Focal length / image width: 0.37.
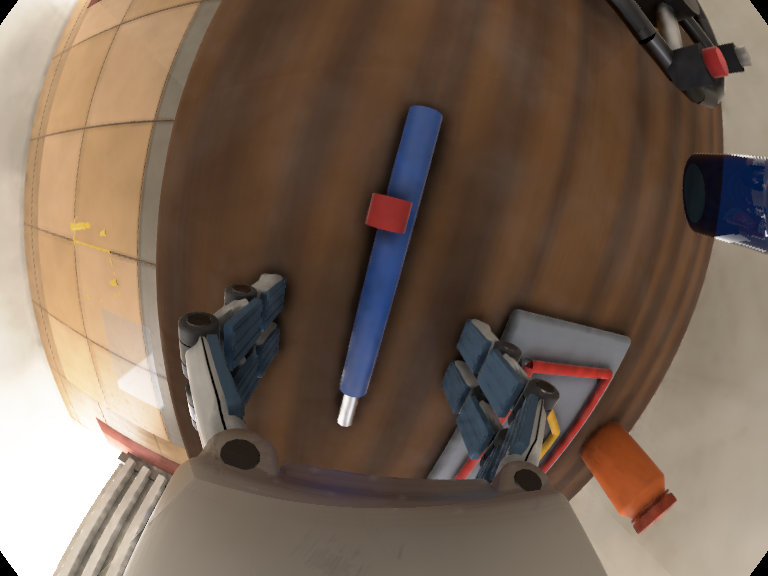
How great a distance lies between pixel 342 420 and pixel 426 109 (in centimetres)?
17.4

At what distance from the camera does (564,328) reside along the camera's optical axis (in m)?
0.15

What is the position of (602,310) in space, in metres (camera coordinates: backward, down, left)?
(-0.159, 0.016, -0.157)

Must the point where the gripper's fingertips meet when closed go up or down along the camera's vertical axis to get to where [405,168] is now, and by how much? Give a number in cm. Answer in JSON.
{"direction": "up", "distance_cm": 8.2}

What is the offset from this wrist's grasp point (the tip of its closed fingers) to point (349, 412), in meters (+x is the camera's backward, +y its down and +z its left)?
(-0.010, 0.044, 0.013)

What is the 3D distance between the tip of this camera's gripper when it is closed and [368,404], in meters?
0.05

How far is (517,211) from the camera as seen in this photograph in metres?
0.14

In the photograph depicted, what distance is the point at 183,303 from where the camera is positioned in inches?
5.64

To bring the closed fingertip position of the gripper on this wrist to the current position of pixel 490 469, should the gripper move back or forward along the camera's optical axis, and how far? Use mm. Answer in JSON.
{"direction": "back", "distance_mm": 62}

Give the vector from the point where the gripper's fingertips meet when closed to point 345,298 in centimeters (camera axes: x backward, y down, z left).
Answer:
(-0.2, -2.5, 1.3)

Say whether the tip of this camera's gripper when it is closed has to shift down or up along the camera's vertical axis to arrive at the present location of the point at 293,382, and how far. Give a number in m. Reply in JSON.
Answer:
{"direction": "down", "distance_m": 0.029}

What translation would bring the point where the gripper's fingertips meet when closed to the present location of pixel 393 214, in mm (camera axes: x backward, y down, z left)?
(33, -61, -11)

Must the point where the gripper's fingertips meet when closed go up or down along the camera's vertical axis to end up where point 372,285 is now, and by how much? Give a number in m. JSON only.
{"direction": "up", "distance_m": 0.032}

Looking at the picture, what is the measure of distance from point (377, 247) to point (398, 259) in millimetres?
11

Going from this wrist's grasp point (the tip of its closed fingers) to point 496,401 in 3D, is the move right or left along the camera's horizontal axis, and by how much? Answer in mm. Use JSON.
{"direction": "right", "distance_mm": 54}

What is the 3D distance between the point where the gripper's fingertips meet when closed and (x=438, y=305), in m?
0.04

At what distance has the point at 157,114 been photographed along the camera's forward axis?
712mm

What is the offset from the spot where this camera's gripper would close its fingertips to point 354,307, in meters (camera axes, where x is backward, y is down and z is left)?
(-0.003, -0.020, 0.008)

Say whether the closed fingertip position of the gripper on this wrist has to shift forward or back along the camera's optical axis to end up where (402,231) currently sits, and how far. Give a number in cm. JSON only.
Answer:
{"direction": "back", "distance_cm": 2.7}
